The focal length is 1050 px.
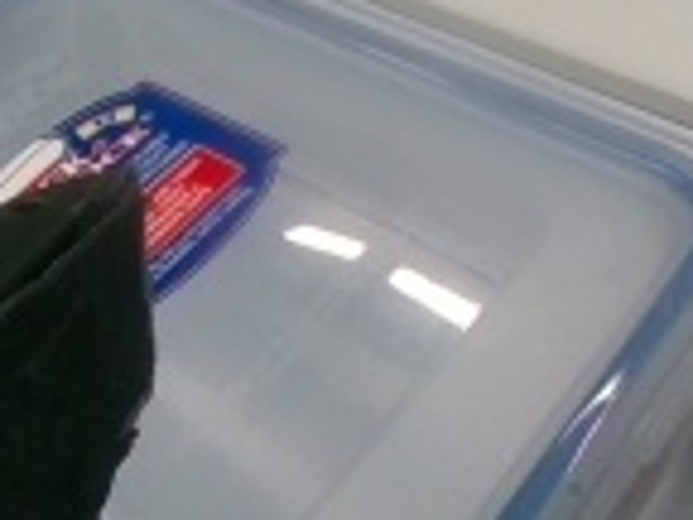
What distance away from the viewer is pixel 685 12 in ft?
0.90

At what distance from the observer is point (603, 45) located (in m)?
0.28

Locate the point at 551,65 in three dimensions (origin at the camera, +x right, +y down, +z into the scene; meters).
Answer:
(0.057, -0.054, 0.285)

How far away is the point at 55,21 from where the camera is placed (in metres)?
0.28

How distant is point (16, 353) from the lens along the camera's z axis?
0.07 meters

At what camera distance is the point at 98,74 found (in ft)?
0.91

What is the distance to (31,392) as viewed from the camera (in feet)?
0.25

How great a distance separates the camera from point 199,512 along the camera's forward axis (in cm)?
23.1

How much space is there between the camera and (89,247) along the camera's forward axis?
0.270ft

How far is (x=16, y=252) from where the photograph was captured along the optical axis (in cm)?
8.0
